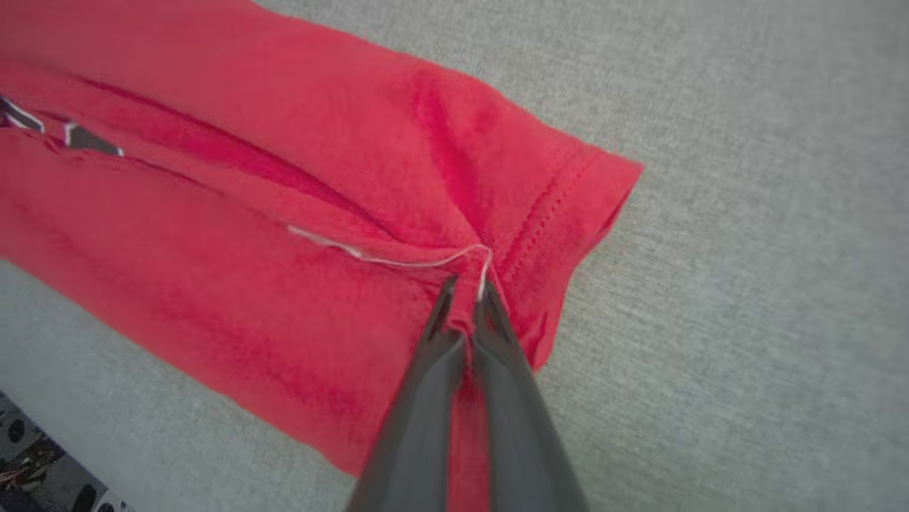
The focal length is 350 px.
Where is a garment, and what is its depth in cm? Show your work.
Pixel: (248, 235)
Edge pixels: (178, 367), (350, 35)
Span in pixels = sqrt((350 - 178)^2 + (367 - 35)^2) = 374 px
Physical span: about 13.9 cm
Depth = focal length * physical span / span in pixels = 350 * 13.9 / 374 = 13.0 cm
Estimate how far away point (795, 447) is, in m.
0.097
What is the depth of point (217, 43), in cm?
13.5
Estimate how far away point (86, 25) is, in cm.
14.9
